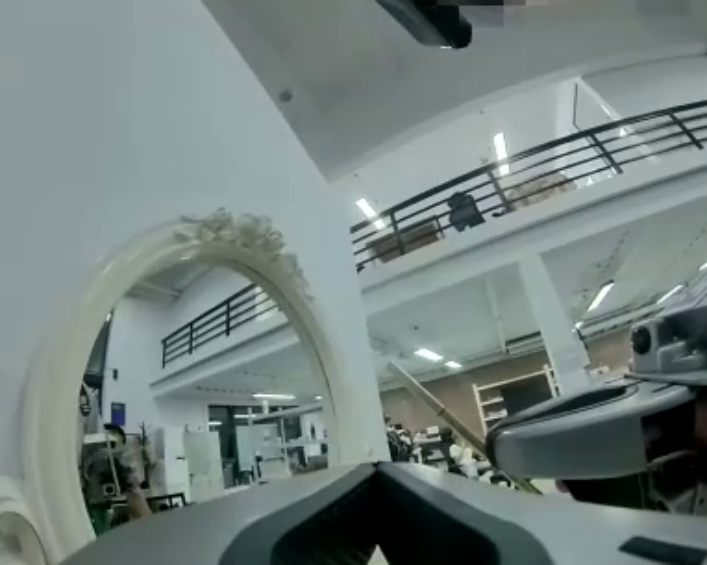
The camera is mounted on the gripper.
**Need the farther of pixel (408,467) and pixel (476,278) from the camera. Tell me briefly.**
pixel (476,278)

**Could you estimate how far pixel (576,343) is from the camera? Tell me briefly.**
1.86m, roughly.

**Please report how much more distance separates the camera from pixel (471,99) than from pixel (341,415). Tell me briefly.**
Roughly 2.98m farther from the camera.

**How far does pixel (415,293) lie from the point of view of this shot? Tell me briefly.**
Estimated at 2.87m.

**What's the distance from my viewpoint to pixel (574,364)? Tell me briefly.**
About 1.81m.

